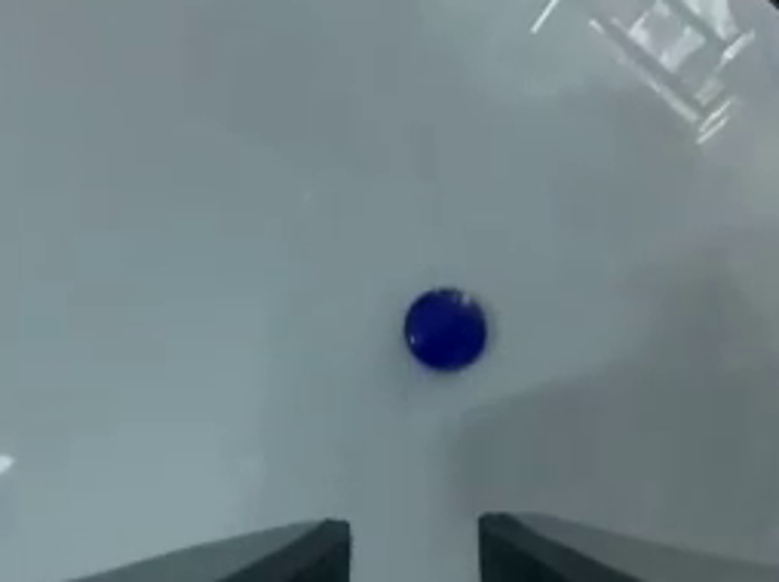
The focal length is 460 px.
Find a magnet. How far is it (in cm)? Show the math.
Position in the image: (446, 329)
Edges: (403, 330), (489, 330)
Size in pixels = 489 − 403 = 86 px
Physical size ≈ 4.0 cm
Depth = focal length × physical size ÷ size in pixels = 460 × 4.0 ÷ 86 = 21.4 cm
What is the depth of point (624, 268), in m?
0.240
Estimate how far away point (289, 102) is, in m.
0.218
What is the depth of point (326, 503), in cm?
18.9
